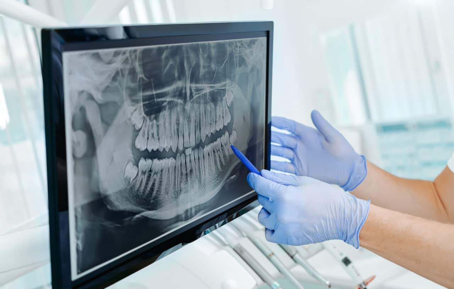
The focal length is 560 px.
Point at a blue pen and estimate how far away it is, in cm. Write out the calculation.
Pixel: (245, 160)
Endpoints: (230, 144), (259, 175)
Span in pixels = √((259 - 230)² + (175 - 144)²) = 42 px
Physical span ≈ 6.6 cm
Depth = focal length · physical span / span in pixels = 560 · 6.6 / 42 = 88.0 cm
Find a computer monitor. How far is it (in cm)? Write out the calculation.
Pixel: (149, 138)
Endpoints: (54, 285), (223, 23)
Span in pixels = √((223 - 54)² + (285 - 23)²) = 312 px
Physical span ≈ 41.4 cm
Depth = focal length · physical span / span in pixels = 560 · 41.4 / 312 = 74.3 cm
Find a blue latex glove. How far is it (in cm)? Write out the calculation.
Pixel: (306, 209)
Endpoints: (249, 184), (361, 225)
Span in pixels = √((361 - 249)² + (225 - 184)²) = 119 px
Physical span ≈ 19.6 cm
Depth = focal length · physical span / span in pixels = 560 · 19.6 / 119 = 92.2 cm
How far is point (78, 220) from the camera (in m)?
0.695
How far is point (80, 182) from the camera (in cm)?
68.6
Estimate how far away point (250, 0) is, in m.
1.293
